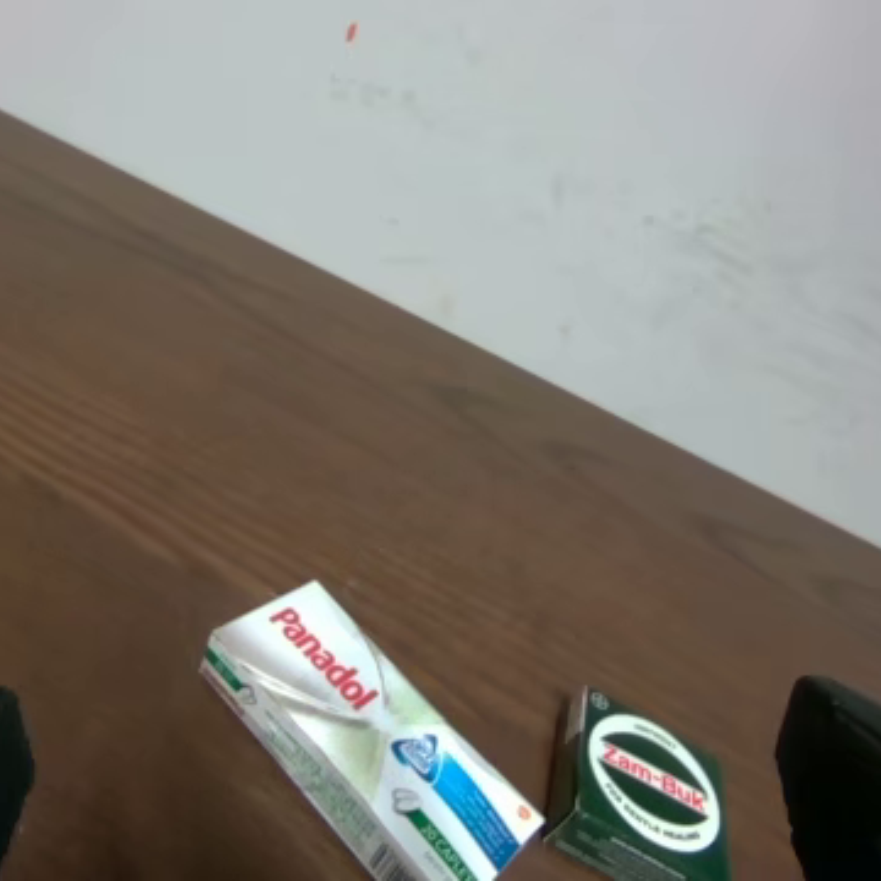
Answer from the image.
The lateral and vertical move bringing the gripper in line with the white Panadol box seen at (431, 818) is 1.5 cm to the right and 14.0 cm down.
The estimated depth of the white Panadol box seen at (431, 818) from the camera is 24.5 cm.
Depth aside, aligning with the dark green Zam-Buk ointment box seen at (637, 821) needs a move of 9.0 cm to the right and 17.2 cm down.
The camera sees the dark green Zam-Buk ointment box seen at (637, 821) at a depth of 28.1 cm.
